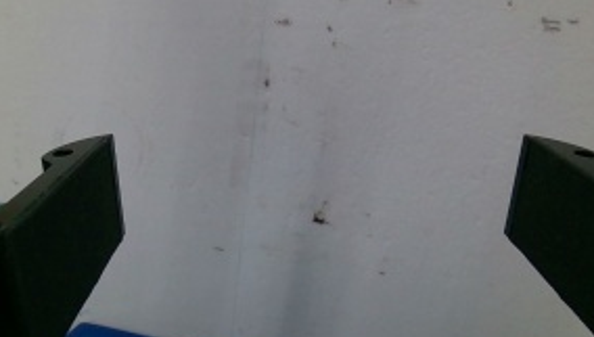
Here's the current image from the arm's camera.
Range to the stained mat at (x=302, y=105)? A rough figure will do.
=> 232 mm.
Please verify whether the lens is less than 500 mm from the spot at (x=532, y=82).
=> Yes.
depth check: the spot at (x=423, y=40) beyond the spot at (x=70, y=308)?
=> Yes.
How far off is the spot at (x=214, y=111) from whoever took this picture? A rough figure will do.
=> 238 mm.
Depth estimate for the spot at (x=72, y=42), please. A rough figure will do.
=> 242 mm.
